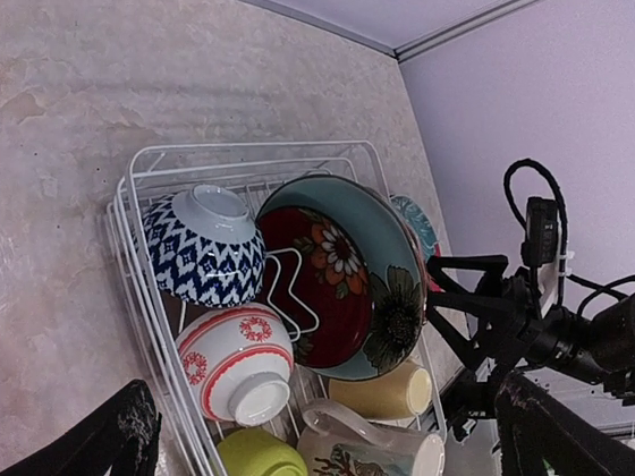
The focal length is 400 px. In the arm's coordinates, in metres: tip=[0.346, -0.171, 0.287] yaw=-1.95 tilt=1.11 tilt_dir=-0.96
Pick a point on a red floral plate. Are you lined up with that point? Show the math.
Red floral plate: at (332, 280)
Spot straight below the gripper: (73, 358)
Gap right in the image ≈ 0.183 m
Gap up in the image ≈ 0.081 m
Image right, in the arm's axes = (cos(yaw), sin(yaw)) = (cos(-1.95), sin(-1.95)) = (-0.370, -0.929)
Image up, in the arm's axes = (-sin(yaw), cos(yaw)) = (0.929, -0.370)
Move = gap right × image right + gap up × image up = 0.183 × (-0.370, -0.929) + 0.081 × (0.929, -0.370) = (0.008, -0.200) m
Target = tip + move = (0.346, -0.171) + (0.008, -0.200) = (0.354, -0.371) m
Distance to move = √(0.008² + (-0.200)²) = 0.200 m
Lined up (within 0.02 m)? 0.200 ≥ 0.02, so no
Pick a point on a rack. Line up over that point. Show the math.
Rack: at (248, 169)
Spot straight below the gripper: (73, 358)
Gap right in the image ≈ 0.172 m
Gap up in the image ≈ 0.230 m
Image right, in the arm's axes = (cos(yaw), sin(yaw)) = (cos(-1.95), sin(-1.95)) = (-0.370, -0.929)
Image up, in the arm's axes = (-sin(yaw), cos(yaw)) = (0.929, -0.370)
Move = gap right × image right + gap up × image up = 0.172 × (-0.370, -0.929) + 0.230 × (0.929, -0.370) = (0.150, -0.245) m
Target = tip + move = (0.346, -0.171) + (0.150, -0.245) = (0.496, -0.416) m
Distance to move = √(0.150² + (-0.245)²) = 0.287 m
Lined up before moving (within 0.02 m)? 0.287 ≥ 0.02, so no
